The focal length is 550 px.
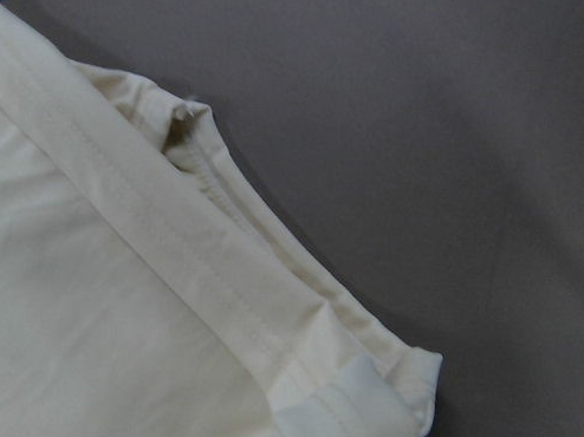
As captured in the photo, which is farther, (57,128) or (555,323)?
(57,128)

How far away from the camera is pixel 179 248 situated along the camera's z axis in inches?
9.04

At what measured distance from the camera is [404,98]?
8.70 inches

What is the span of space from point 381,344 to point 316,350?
0.085 ft

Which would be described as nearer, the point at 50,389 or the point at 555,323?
the point at 555,323

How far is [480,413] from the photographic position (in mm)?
220

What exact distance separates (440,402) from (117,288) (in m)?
0.144

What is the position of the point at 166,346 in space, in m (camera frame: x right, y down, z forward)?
(-0.053, 0.054, 0.231)

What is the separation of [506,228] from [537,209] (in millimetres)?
13

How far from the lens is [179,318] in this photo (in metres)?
0.231

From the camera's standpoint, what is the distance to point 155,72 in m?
0.241

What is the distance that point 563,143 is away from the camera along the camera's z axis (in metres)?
0.210

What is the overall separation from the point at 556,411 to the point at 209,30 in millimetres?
209

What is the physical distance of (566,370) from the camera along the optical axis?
21.4 centimetres

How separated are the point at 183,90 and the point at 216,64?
1.9 cm

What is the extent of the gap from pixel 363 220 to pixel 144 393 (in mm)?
119

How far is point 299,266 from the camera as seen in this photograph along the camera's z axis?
0.227 m

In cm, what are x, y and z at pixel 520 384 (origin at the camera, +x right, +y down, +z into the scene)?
(8.9, 6.5, 21.7)

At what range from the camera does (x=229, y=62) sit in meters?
0.234

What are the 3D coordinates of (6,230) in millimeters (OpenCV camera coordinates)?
(-131, 6, 246)

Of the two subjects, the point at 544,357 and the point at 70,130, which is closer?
the point at 544,357
